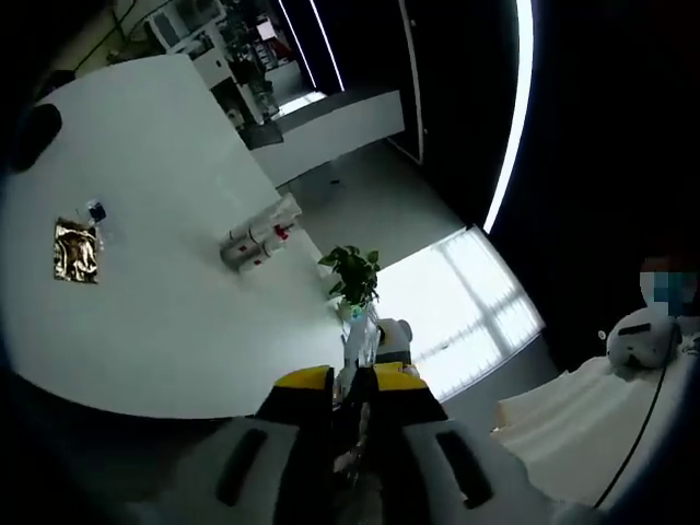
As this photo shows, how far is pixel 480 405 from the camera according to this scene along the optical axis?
1908 millimetres

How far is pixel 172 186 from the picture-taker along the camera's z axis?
1.043 feet

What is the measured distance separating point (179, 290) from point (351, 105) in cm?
303.3

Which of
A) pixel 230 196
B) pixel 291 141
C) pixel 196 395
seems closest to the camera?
pixel 196 395

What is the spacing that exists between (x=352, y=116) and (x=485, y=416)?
398.4 centimetres

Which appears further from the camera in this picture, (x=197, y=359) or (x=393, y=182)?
(x=393, y=182)

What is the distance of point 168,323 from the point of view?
8.45 inches

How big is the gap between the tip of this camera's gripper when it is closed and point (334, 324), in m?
1.05

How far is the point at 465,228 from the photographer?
9.699 ft

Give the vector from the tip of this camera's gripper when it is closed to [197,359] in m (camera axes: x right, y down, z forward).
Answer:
(-0.204, 0.076, 0.110)

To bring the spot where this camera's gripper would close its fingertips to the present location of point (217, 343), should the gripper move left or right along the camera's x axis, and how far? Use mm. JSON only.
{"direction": "left", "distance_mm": 204}

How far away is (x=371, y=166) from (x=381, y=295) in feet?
7.34

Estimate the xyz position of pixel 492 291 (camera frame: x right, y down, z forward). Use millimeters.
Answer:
(1722, 348, 2476)

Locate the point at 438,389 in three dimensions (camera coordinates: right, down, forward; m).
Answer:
(0.928, 1.390, 2.144)

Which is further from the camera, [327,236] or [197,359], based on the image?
[327,236]

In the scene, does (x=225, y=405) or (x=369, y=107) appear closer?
(x=225, y=405)

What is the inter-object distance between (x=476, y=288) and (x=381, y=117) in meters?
2.61

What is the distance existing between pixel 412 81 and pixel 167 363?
342.1 centimetres

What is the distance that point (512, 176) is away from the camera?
65.28 inches

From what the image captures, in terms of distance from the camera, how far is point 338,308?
1.37 metres

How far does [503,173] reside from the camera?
1.69 m

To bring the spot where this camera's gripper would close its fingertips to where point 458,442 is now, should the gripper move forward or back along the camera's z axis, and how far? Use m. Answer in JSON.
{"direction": "back", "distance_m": 0.078}

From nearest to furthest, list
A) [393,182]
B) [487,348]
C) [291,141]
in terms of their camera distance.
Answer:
[487,348] → [291,141] → [393,182]

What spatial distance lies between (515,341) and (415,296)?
1414 millimetres

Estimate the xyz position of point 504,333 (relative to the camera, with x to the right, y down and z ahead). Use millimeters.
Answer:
(1787, 824, 2217)

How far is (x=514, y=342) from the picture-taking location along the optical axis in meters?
2.13

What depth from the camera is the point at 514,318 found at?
2251mm
